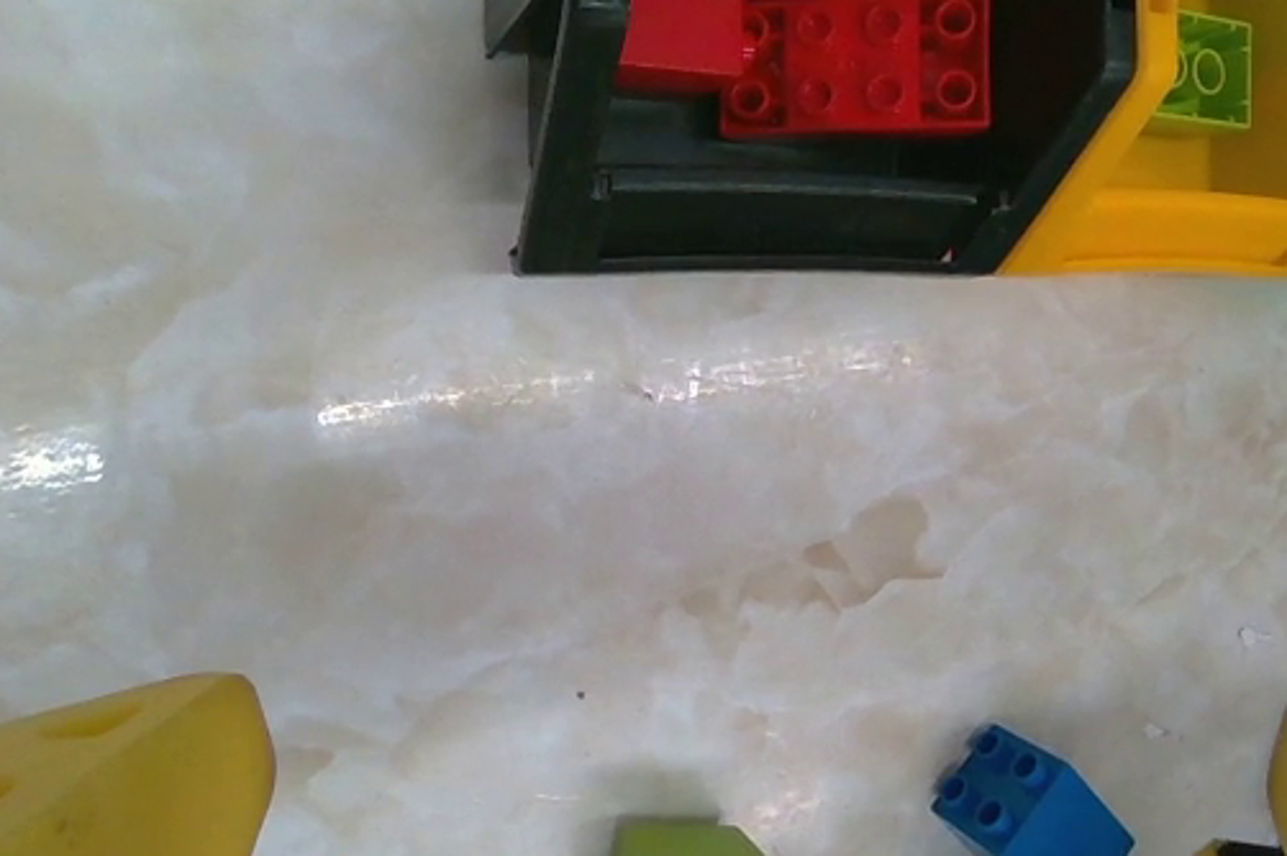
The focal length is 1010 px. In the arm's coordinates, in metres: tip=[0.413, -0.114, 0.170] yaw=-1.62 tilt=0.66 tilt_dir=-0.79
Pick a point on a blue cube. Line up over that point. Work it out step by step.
Blue cube: at (1016, 800)
Going straight down, the gripper lands at: (454, 523)
Error right in the image ≈ 0.144 m
Error up in the image ≈ -0.081 m
Image right, in the arm's axes = (cos(yaw), sin(yaw)) = (cos(-1.62), sin(-1.62)) = (-0.049, -0.999)
Image up, in the arm's axes = (-sin(yaw), cos(yaw)) = (0.999, -0.049)
Move = error right × image right + error up × image up = 0.144 × (-0.049, -0.999) + (-0.081) × (0.999, -0.049) = (-0.088, -0.140) m
Target = tip + move = (0.413, -0.114) + (-0.088, -0.140) = (0.325, -0.254) m
Length of the move = √((-0.088)² + (-0.140)²) = 0.165 m
Lined up to begin with (within 0.02 m)? 0.165 ≥ 0.02, so no
